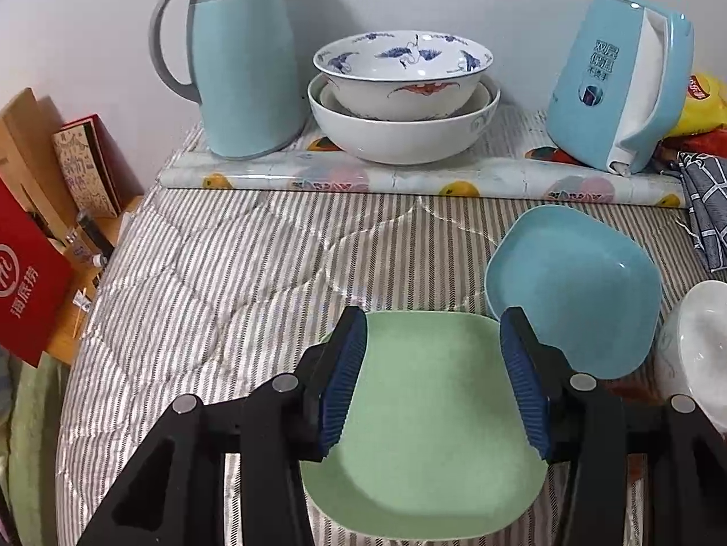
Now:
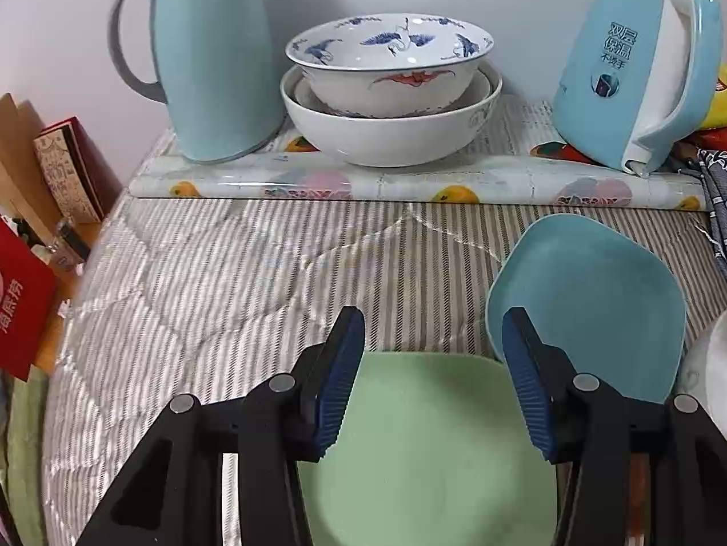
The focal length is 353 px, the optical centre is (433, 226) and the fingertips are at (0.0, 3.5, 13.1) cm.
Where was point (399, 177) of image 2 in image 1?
[410, 174]
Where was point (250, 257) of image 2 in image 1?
[278, 239]
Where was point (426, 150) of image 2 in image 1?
[434, 150]
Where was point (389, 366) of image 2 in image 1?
[401, 324]
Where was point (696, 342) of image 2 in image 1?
[671, 311]
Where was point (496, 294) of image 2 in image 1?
[493, 272]
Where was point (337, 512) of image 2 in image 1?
[355, 461]
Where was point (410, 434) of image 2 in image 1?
[420, 386]
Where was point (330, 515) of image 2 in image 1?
[348, 463]
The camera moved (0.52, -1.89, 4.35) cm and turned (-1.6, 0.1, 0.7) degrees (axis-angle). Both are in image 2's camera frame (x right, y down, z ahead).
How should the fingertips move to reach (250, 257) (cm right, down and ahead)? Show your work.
Match in image 1: (278, 239)
Lens distortion: too large to triangulate
Estimated depth ≈ 24.8 cm
Right of the camera ≈ -14.3 cm
Down from the camera ≈ 2.4 cm
From the fingertips = (right, down, depth) - fingertips = (-14.3, 2.4, 24.8) - (0.0, 3.5, 13.1) = (-14.3, -1.1, 11.7) cm
If I closed now, would that point be between the fingertips? no
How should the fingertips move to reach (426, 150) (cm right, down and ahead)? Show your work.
Match in image 1: (434, 150)
Lens distortion: too large to triangulate
Estimated depth ≈ 26.1 cm
Right of the camera = (x - centre x) * depth / focal length = (426 - 433) * 26.1 / 353 = -0.5 cm
Down from the camera = (y - centre y) * depth / focal length = (150 - 226) * 26.1 / 353 = -5.6 cm
From the fingertips = (right, down, depth) - fingertips = (-0.5, -5.6, 26.1) - (0.0, 3.5, 13.1) = (-0.5, -9.1, 13.0) cm
If I closed now, would that point be between the fingertips? no
